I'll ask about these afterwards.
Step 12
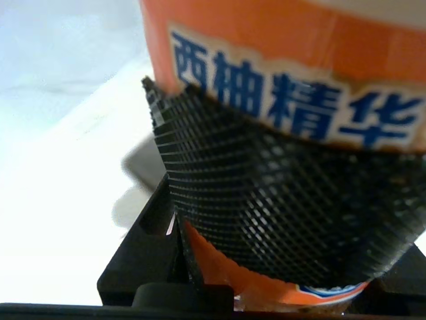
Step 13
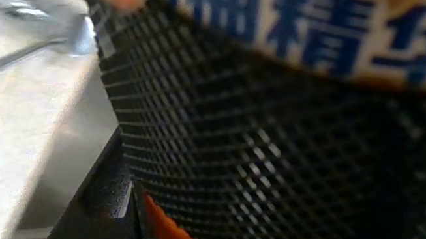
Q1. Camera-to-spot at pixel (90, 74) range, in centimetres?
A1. 50.6

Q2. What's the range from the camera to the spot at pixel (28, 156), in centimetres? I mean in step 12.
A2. 50.2

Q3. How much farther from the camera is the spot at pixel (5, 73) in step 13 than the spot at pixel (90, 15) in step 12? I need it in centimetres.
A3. 8.1

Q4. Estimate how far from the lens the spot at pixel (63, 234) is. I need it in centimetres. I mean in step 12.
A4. 47.9

